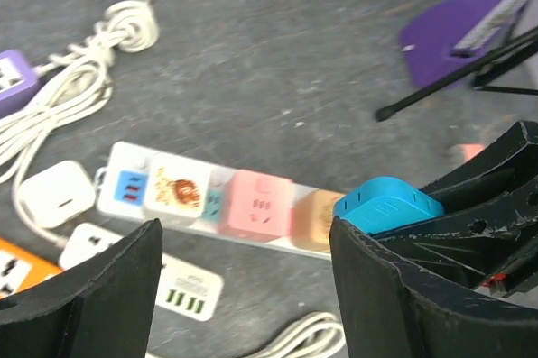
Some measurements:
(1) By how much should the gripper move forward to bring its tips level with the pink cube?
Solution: Counting only the direction the gripper points, the pink cube is ahead of the jaw tips by 13.1 cm.
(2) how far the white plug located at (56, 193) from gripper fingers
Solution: Measured at the fingertips, my distance to the white plug located at (56, 193) is 32.1 cm.
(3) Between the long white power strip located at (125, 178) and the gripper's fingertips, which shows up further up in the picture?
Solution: The long white power strip located at (125, 178) is further up in the picture.
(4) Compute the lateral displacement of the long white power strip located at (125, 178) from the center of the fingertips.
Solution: The lateral offset of the long white power strip located at (125, 178) from the gripper fingertips is 13.0 cm left.
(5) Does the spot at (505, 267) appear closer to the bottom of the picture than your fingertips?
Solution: Yes.
